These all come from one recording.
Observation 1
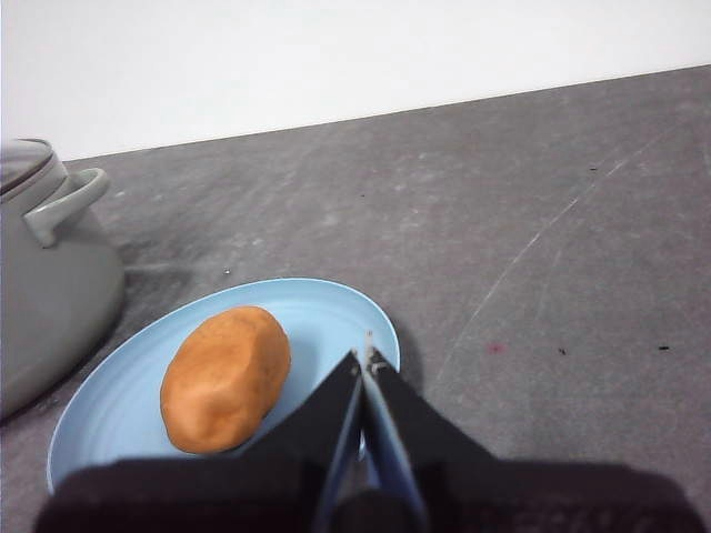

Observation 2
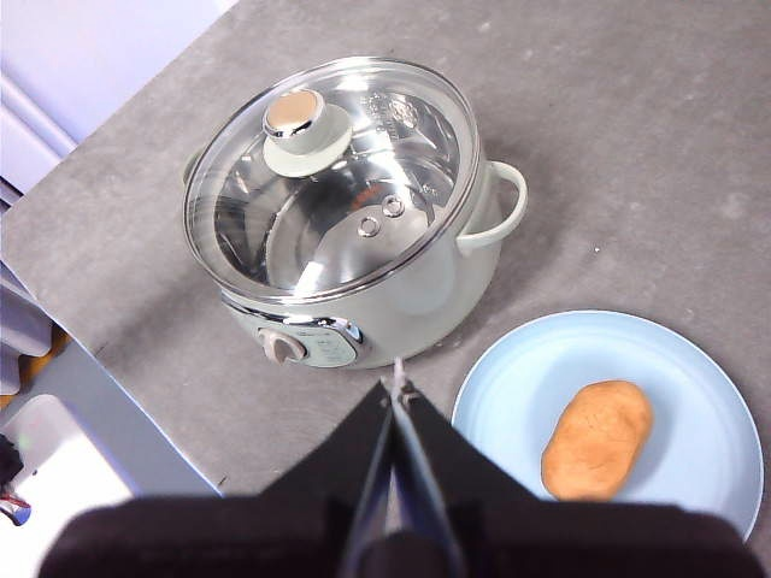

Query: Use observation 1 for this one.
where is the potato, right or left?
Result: left
